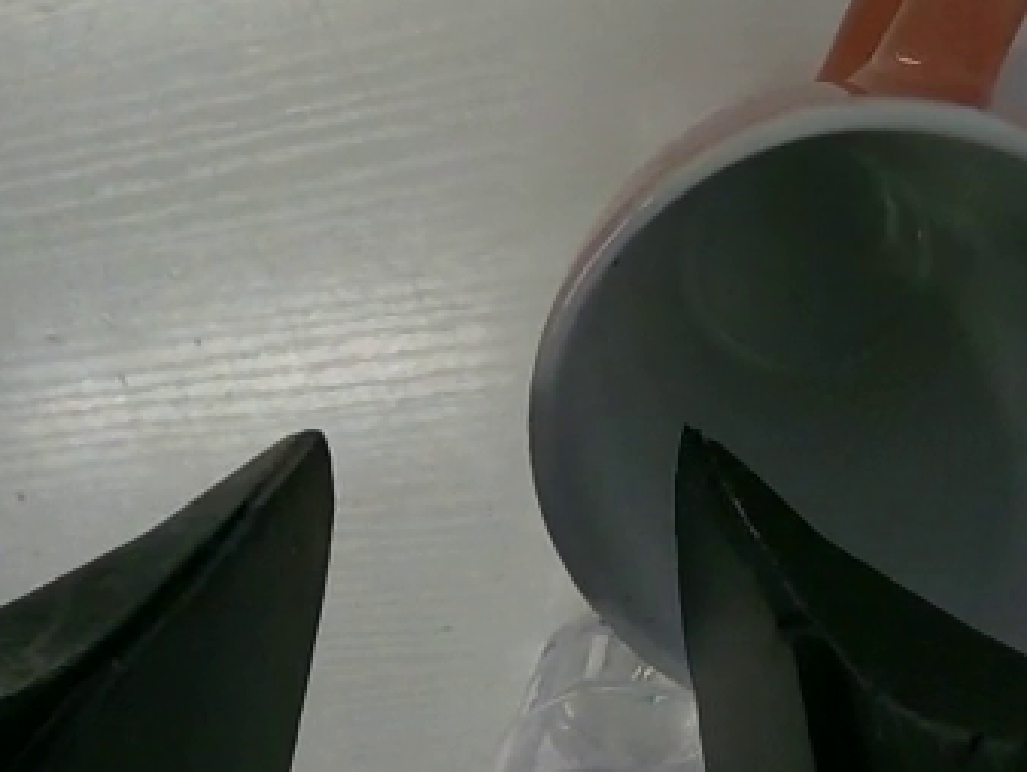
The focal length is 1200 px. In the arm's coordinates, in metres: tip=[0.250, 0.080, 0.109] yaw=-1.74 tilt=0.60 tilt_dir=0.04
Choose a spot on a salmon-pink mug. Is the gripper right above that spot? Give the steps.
Salmon-pink mug: at (897, 387)
Where the gripper would land: (590, 269)
Offset right in the picture: about 0.059 m
Offset up in the picture: about -0.014 m
Picture right, in the arm's axes = (cos(yaw), sin(yaw)) = (cos(-1.74), sin(-1.74)) = (-0.168, -0.986)
Picture up, in the arm's axes = (-sin(yaw), cos(yaw)) = (0.986, -0.168)
Move = offset right * picture right + offset up * picture up = 0.059 * (-0.168, -0.986) + (-0.014) * (0.986, -0.168) = (-0.024, -0.056) m
Goal = tip + move = (0.250, 0.080) + (-0.024, -0.056) = (0.226, 0.024) m
Distance to move = sqrt((-0.024)^2 + (-0.056)^2) = 0.061 m
Lined up (within 0.02 m)? 0.061 >= 0.02, so no
